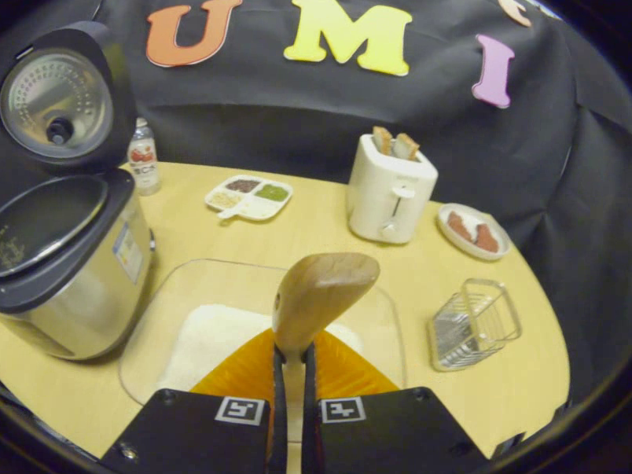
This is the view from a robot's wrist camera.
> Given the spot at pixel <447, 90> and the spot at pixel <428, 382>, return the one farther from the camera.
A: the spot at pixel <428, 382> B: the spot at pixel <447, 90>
B
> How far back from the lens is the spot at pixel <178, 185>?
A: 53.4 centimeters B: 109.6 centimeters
A
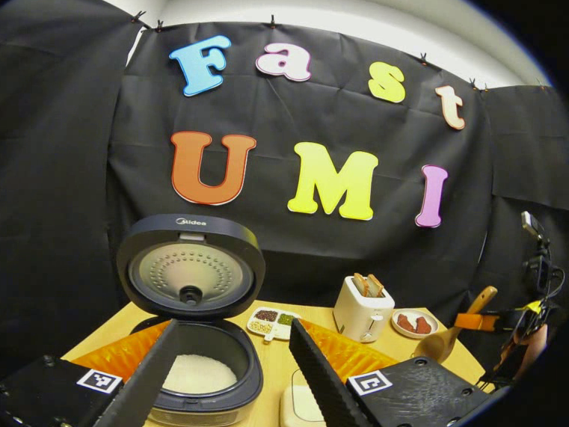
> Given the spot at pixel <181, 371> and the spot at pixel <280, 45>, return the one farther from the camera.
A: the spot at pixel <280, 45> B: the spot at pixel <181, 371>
A
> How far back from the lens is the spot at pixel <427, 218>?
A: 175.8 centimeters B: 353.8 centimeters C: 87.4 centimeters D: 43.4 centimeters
C
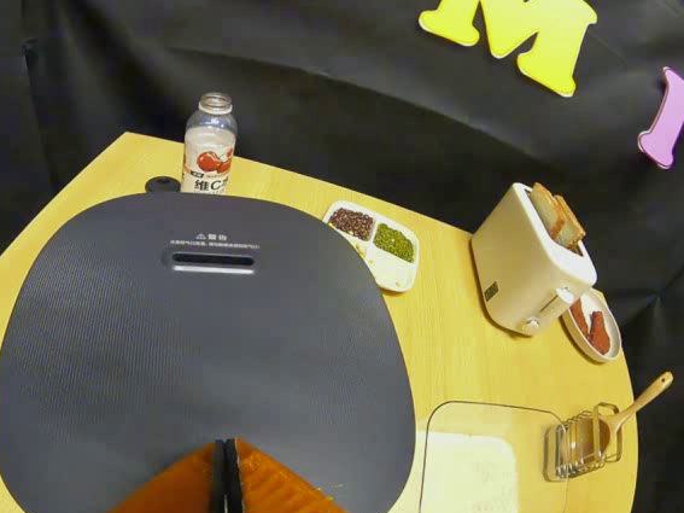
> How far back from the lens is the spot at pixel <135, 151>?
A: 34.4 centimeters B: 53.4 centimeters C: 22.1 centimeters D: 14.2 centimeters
B
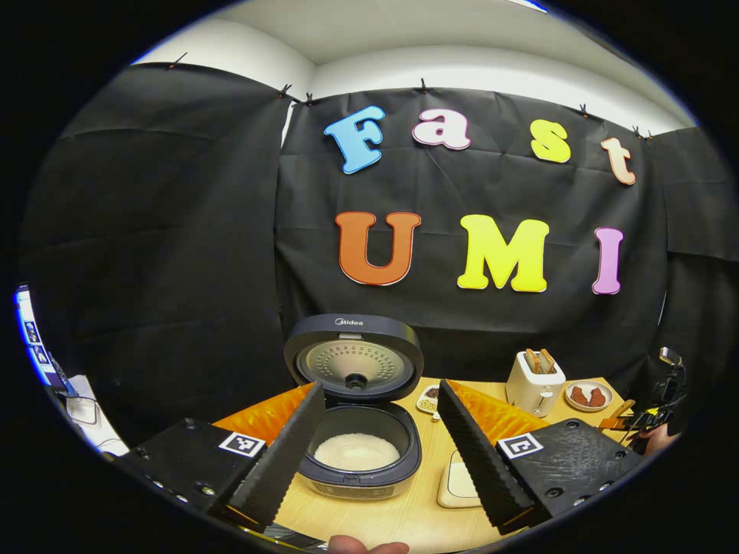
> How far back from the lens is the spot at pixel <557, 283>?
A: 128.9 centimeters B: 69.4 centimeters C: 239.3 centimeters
B
